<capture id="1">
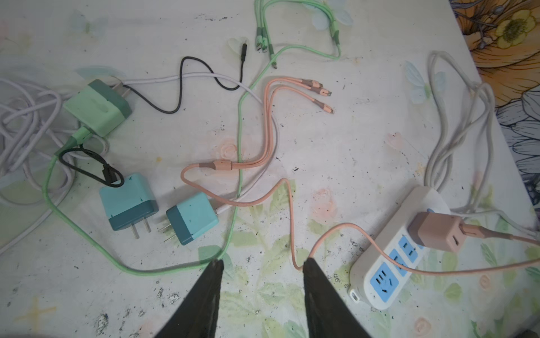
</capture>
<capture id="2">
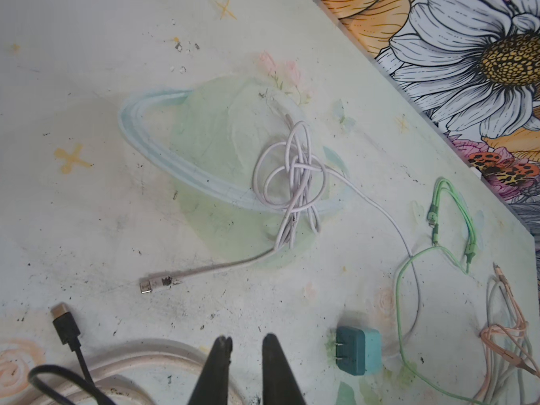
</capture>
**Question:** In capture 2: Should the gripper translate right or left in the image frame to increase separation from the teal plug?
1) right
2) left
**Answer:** 2

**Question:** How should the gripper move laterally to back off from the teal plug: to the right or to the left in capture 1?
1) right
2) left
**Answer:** 1

